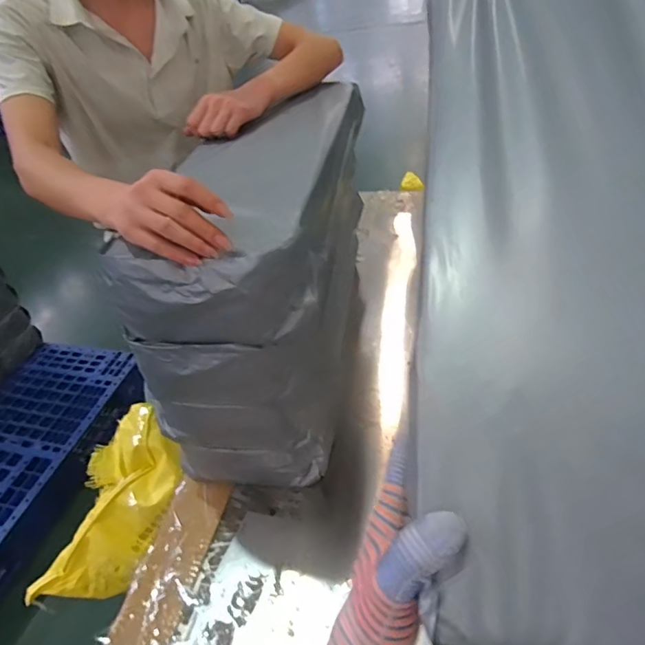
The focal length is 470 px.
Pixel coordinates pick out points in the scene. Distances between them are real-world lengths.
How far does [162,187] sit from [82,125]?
0.531 metres

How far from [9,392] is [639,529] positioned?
2.240 metres

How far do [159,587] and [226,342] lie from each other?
37.9cm

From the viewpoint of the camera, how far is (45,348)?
6.987 feet

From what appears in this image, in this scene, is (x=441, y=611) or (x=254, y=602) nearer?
(x=441, y=611)

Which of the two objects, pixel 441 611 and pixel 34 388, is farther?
pixel 34 388

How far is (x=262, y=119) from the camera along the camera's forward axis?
746 mm

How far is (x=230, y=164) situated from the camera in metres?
0.741

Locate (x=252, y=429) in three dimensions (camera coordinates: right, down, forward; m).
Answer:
(-0.097, 0.147, 0.651)

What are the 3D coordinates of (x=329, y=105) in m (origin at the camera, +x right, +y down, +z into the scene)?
(0.012, -0.355, 0.775)

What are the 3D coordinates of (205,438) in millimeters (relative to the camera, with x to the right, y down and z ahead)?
(-167, 165, 674)

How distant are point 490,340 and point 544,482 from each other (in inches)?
3.26

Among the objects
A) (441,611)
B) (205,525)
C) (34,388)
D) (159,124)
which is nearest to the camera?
(441,611)

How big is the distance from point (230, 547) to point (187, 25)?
35.51 inches

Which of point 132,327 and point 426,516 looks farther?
point 132,327

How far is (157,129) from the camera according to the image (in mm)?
898

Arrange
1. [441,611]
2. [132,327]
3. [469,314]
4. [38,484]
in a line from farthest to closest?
[38,484]
[132,327]
[469,314]
[441,611]

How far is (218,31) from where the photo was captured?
923 mm

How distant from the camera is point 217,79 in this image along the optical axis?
0.954m

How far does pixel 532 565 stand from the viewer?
23.0cm

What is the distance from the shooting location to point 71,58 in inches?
31.38

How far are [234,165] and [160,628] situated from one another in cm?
65.8

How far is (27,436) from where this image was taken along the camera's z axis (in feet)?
5.747
